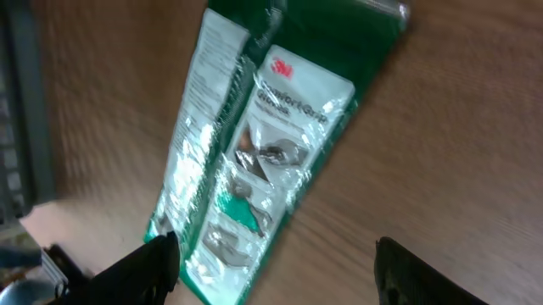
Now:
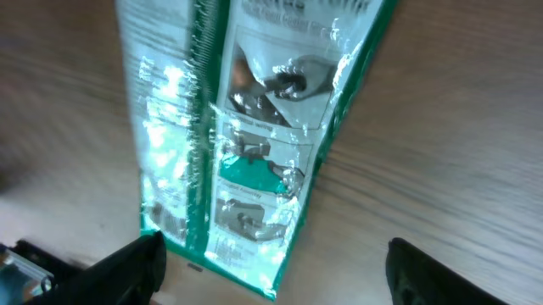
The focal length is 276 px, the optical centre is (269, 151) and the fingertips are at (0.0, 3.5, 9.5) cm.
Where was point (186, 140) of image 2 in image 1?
[200, 172]
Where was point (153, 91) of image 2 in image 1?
[190, 135]
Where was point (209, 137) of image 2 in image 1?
[214, 174]
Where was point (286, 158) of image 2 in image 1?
[261, 202]
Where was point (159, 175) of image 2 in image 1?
[173, 192]
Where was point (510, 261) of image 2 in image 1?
out of view
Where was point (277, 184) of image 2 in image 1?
[252, 221]
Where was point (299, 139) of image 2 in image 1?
[272, 192]
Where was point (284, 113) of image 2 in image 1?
[266, 172]
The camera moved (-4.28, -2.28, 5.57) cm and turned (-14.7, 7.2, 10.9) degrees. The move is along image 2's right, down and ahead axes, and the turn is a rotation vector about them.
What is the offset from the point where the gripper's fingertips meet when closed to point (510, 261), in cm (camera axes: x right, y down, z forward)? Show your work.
Match in image 1: out of view, so can't triangulate
Estimated depth ≈ 14.9 cm
Right of the camera ≈ 13.2 cm
Down from the camera ≈ 6.0 cm
From the fingertips = (right, down, depth) − fingertips = (13.2, 6.0, 14.9) − (0.0, 3.5, 9.5) = (13.2, 2.5, 5.4) cm
Would the fingertips close on that exact spot? no
